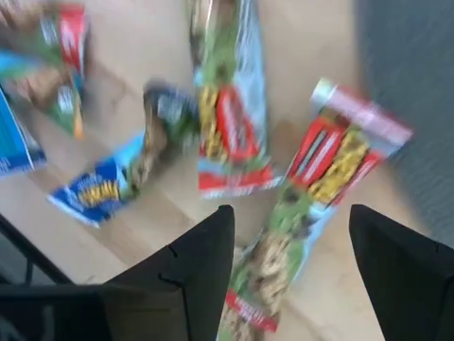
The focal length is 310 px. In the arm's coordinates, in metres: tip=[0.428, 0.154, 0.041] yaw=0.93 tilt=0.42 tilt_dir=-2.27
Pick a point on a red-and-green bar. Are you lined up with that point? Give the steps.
Red-and-green bar: pixel (324, 162)
Going straight down, the gripper lands at: (320, 193)
Error right in the image ~ 0.000 m
Error up in the image ~ 0.013 m
Image right, in the arm's axes = (cos(yaw), sin(yaw)) = (cos(0.93), sin(0.93)) = (0.598, 0.802)
Image up, in the arm's axes = (-sin(yaw), cos(yaw)) = (-0.802, 0.598)
Move = error right * image right + error up * image up = 0.000 * (0.598, 0.802) + 0.013 * (-0.802, 0.598) = (-0.010, 0.008) m
Goal = tip + move = (0.428, 0.154) + (-0.010, 0.008) = (0.418, 0.162) m
Distance to move = sqrt((-0.010)**2 + 0.008**2) = 0.013 m
Lined up (within 0.02 m)? 0.013 < 0.02, so yes
